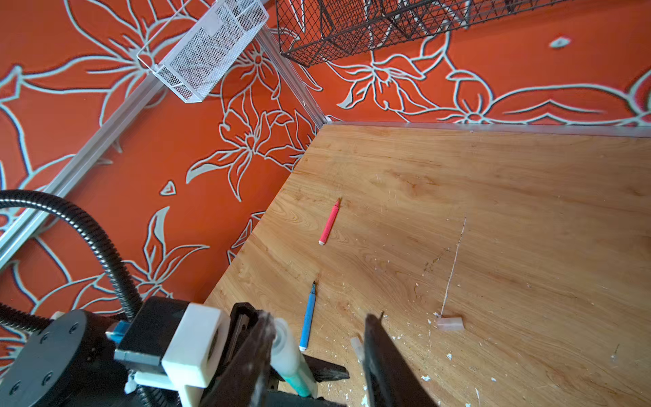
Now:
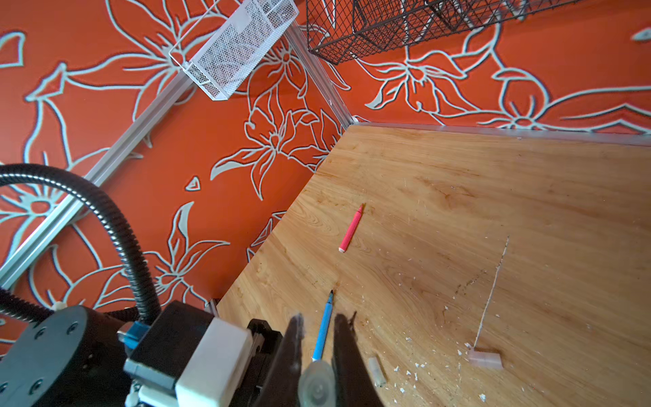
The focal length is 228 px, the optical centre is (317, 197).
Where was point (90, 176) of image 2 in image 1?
[54, 185]
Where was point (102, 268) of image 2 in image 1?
[71, 281]
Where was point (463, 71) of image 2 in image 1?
[422, 73]
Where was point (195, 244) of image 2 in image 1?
[172, 250]
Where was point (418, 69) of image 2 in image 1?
[383, 70]
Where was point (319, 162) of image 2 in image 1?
[296, 161]
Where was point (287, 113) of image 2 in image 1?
[261, 114]
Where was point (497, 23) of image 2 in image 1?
[448, 31]
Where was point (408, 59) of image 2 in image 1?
[373, 62]
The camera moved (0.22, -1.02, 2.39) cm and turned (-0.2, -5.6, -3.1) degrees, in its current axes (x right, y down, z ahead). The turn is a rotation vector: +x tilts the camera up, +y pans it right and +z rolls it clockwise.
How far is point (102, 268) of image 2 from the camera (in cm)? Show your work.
In image 1: (71, 281)
Lens distortion: small
Corrected for the turn = (71, 281) rotated by (0.2, 5.6, 3.1) degrees = (111, 261)
Parallax in x = 111 - 102 = 9 px, too small to triangulate
Depth by eye ~ 55.4 cm
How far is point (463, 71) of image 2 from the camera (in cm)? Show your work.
In image 1: (422, 73)
Lens distortion: small, but non-square pixels can throw off triangulation
Depth by eye ~ 44.5 cm
